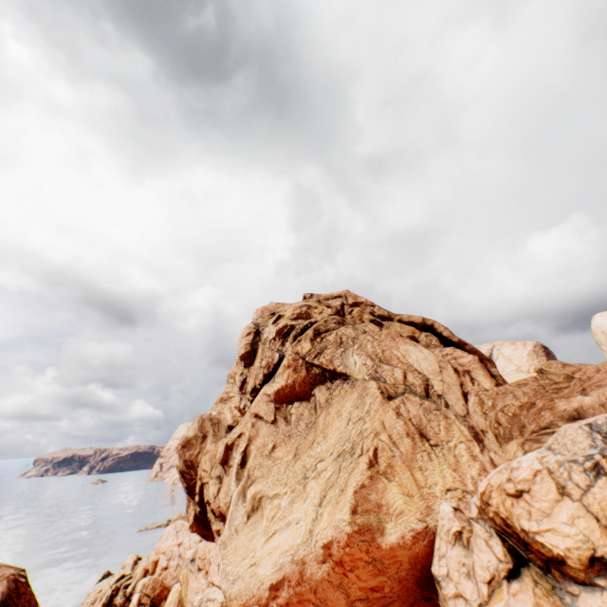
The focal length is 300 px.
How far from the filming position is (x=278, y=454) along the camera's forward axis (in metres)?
21.4

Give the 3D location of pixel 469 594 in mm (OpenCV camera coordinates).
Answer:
(7093, 12459, 13008)

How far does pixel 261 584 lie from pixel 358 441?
866 centimetres

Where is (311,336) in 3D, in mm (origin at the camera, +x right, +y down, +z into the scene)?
(730, 2961, 27469)

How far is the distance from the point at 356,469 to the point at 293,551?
5.14m

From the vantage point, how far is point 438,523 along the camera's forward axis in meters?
15.9

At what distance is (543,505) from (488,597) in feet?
14.4

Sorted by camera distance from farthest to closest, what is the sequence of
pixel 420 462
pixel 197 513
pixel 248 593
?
pixel 197 513 > pixel 420 462 > pixel 248 593

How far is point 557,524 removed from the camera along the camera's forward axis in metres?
12.1

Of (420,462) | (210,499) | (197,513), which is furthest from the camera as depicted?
(197,513)

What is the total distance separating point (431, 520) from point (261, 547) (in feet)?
30.0

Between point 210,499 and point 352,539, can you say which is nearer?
point 352,539

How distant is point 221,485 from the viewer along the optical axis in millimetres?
23734

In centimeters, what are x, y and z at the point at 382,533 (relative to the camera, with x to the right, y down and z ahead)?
(404, 1175, 1550)

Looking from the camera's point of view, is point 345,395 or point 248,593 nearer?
point 248,593

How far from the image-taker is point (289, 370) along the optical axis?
2509 centimetres

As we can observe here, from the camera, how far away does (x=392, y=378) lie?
23.8 meters

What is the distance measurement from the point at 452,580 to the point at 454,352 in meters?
20.0

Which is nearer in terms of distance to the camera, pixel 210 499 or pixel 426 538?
pixel 426 538

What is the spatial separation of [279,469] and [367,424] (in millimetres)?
6572

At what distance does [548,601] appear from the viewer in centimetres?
1134

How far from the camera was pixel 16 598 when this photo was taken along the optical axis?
20812 mm

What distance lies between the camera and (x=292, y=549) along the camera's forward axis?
15.5m
